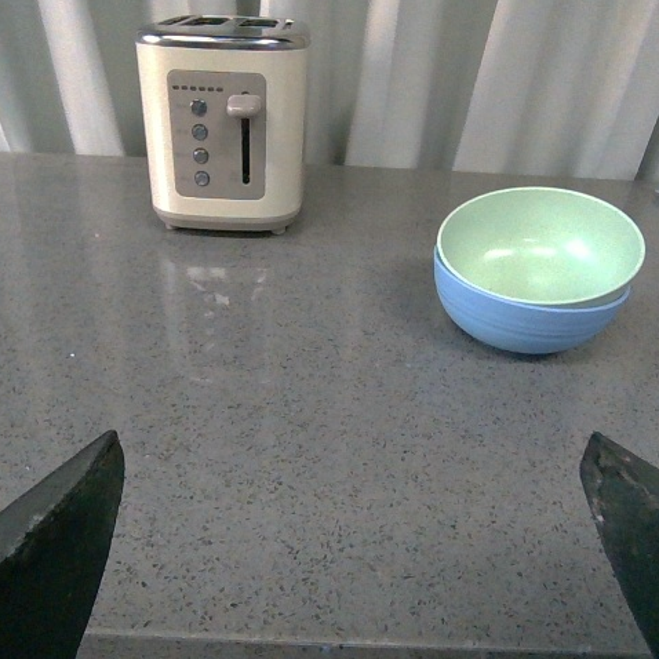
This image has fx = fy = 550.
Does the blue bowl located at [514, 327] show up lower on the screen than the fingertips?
no

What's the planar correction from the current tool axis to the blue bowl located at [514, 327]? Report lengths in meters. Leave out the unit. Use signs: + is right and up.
(0.133, -0.103)

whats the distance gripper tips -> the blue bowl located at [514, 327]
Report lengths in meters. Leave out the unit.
0.286

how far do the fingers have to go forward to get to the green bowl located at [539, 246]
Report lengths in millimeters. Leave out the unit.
335

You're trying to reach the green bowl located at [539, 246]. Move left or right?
right

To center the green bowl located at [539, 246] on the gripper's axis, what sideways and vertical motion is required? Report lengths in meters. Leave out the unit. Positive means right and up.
(0.185, -0.086)

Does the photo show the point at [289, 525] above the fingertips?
no

